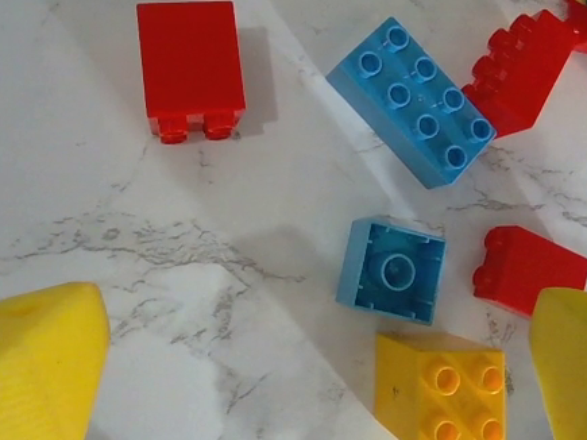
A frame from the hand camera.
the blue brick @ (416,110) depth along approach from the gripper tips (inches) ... 4.6
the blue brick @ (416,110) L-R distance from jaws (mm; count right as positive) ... 36
